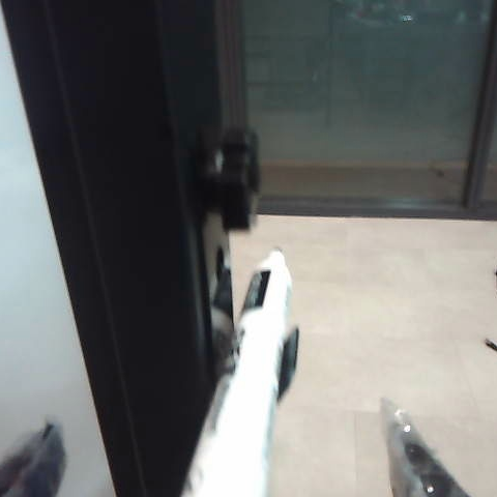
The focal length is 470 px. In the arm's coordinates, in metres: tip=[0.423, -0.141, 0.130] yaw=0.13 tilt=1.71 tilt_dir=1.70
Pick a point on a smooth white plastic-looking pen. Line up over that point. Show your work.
Smooth white plastic-looking pen: at (246, 405)
Going straight down, the gripper lands at: (224, 440)
Offset right in the picture ≈ 0.003 m
Offset up in the picture ≈ 0.010 m
Picture right, in the arm's axes = (cos(yaw), sin(yaw)) = (cos(0.13), sin(0.13)) = (0.992, 0.130)
Picture up, in the arm's axes = (-sin(yaw), cos(yaw)) = (-0.130, 0.992)
Move = offset right × picture right + offset up × picture up = 0.003 × (0.992, 0.130) + 0.010 × (-0.130, 0.992) = (0.002, 0.010) m
Target = tip + move = (0.423, -0.141) + (0.002, 0.010) = (0.425, -0.131) m
Distance to move = √(0.002² + 0.010²) = 0.010 m
Lined up to begin with (within 0.02 m)? 0.010 < 0.02, so yes
